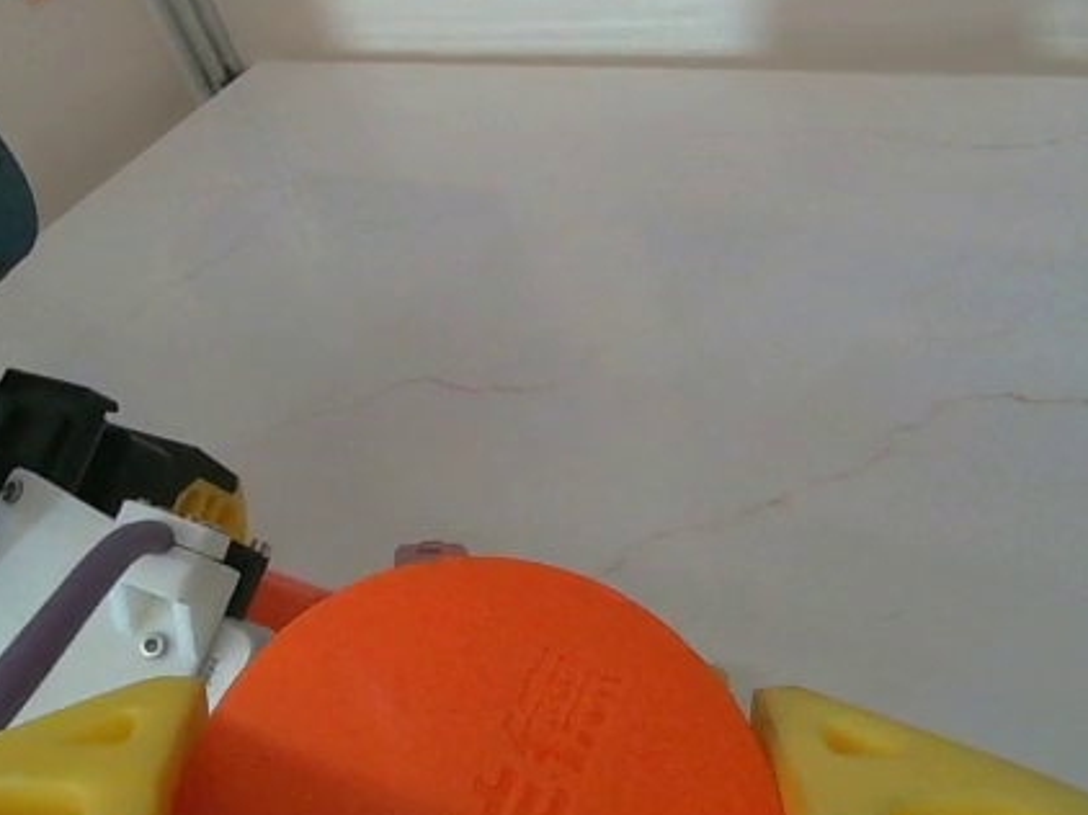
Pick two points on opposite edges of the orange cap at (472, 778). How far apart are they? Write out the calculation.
Physical size ~ 4.4 cm
Opposite edges: (181, 778), (772, 778)
Size in pixels = 772 - 181 = 591 px
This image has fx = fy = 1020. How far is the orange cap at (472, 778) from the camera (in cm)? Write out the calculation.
Distance from the camera = focal length * physical size / size in pixels = 1020 * 4.4 / 591 = 7.6 cm
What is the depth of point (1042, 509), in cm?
33.6
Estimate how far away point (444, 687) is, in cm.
8.0
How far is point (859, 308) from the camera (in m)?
0.43
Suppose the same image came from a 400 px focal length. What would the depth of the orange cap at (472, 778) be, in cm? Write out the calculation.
Distance from the camera = focal length * physical size / size in pixels = 400 * 4.4 / 591 = 3.0 cm
